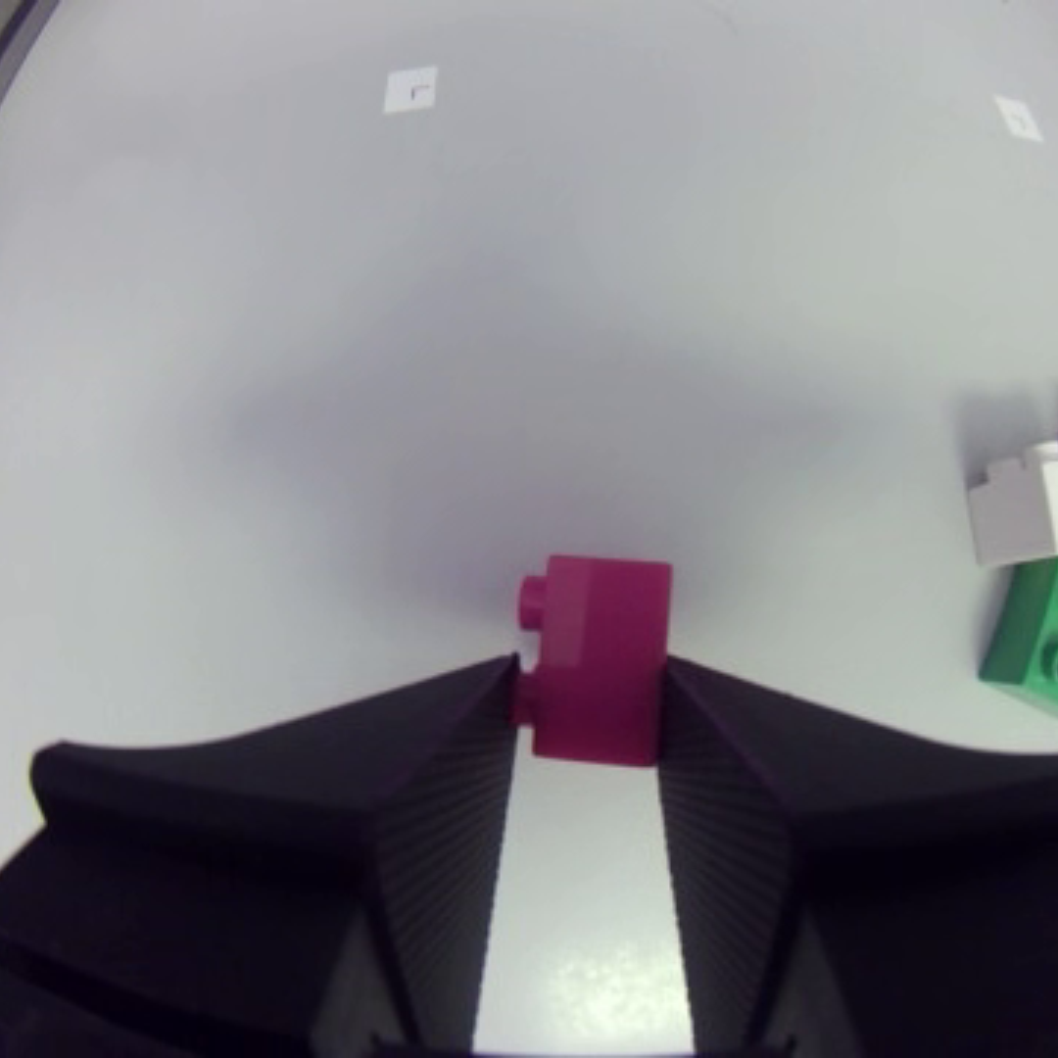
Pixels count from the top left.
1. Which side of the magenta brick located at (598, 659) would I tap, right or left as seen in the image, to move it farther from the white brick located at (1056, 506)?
right
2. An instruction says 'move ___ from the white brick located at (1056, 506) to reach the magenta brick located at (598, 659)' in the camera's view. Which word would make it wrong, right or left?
right
